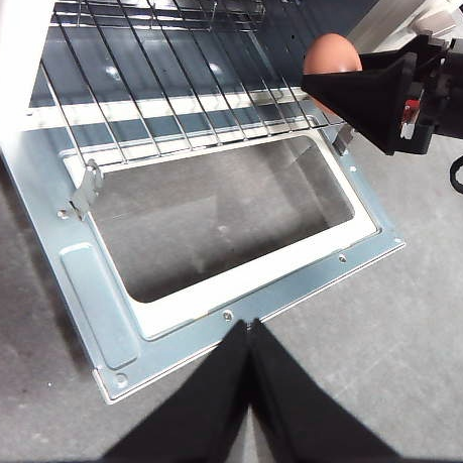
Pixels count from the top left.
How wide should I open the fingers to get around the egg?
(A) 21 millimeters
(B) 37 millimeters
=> (B) 37 millimeters
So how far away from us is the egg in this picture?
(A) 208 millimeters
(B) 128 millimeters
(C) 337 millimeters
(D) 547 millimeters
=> (C) 337 millimeters
